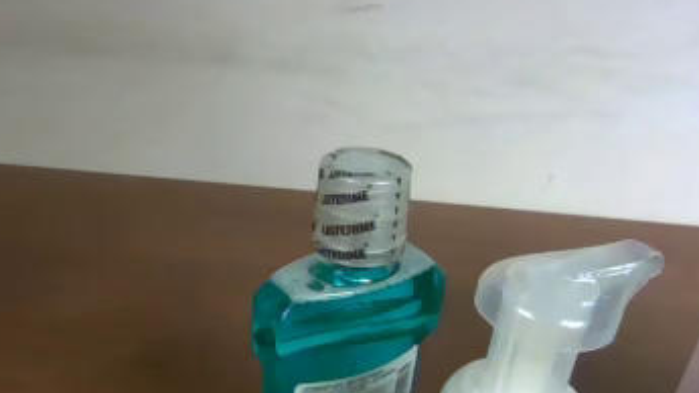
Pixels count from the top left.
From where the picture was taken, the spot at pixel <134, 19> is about 58.9 centimeters away.
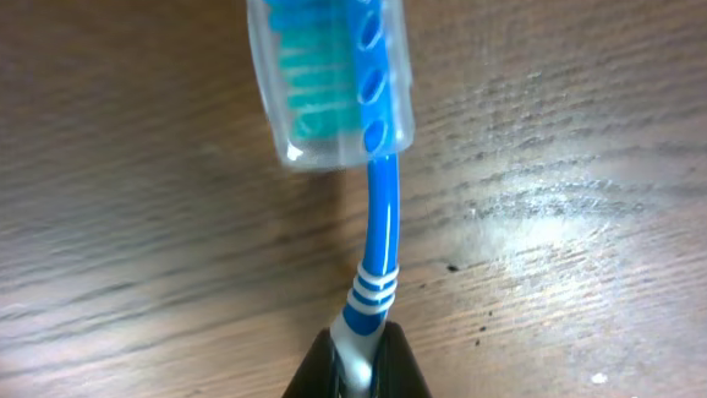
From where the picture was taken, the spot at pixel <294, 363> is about 11.1 centimeters away.
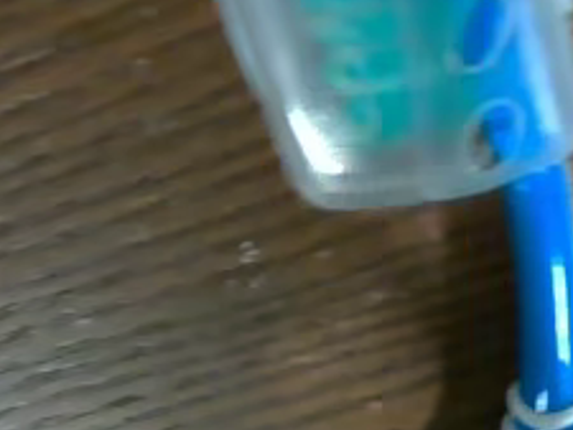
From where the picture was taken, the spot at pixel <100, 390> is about 8.9 centimeters away.
